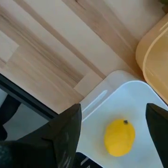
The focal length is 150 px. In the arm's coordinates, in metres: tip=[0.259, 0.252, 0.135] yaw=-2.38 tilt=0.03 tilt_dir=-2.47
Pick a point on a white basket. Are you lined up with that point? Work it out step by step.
White basket: pixel (135, 93)
Going straight down, the gripper lands at: (104, 65)
Gap right in the picture ≈ 0.053 m
Gap up in the picture ≈ -0.048 m
Picture right, in the arm's axes = (cos(yaw), sin(yaw)) = (cos(-2.38), sin(-2.38)) = (-0.724, -0.690)
Picture up, in the arm's axes = (-sin(yaw), cos(yaw)) = (0.690, -0.724)
Move = gap right × picture right + gap up × picture up = 0.053 × (-0.724, -0.690) + (-0.048) × (0.690, -0.724) = (-0.071, -0.002) m
Goal = tip + move = (0.259, 0.252) + (-0.071, -0.002) = (0.188, 0.250) m
Length of the move = √((-0.071)² + (-0.002)²) = 0.071 m
Lined up (within 0.02 m)? 0.071 ≥ 0.02, so no
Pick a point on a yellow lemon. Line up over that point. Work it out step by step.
Yellow lemon: pixel (119, 136)
Going straight down, the gripper lands at: (104, 65)
Gap right in the picture ≈ 0.023 m
Gap up in the picture ≈ -0.108 m
Picture right, in the arm's axes = (cos(yaw), sin(yaw)) = (cos(-2.38), sin(-2.38)) = (-0.724, -0.690)
Picture up, in the arm's axes = (-sin(yaw), cos(yaw)) = (0.690, -0.724)
Move = gap right × picture right + gap up × picture up = 0.023 × (-0.724, -0.690) + (-0.108) × (0.690, -0.724) = (-0.091, 0.062) m
Goal = tip + move = (0.259, 0.252) + (-0.091, 0.062) = (0.168, 0.314) m
Length of the move = √((-0.091)² + 0.062²) = 0.110 m
Already lined up (within 0.02 m)? 0.110 ≥ 0.02, so no
